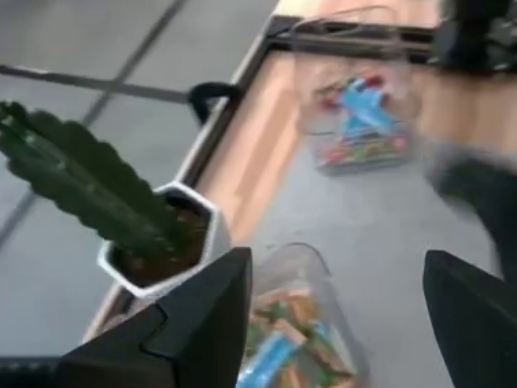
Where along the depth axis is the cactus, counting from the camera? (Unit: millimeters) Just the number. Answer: 337
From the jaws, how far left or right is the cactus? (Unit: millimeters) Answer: left: 186
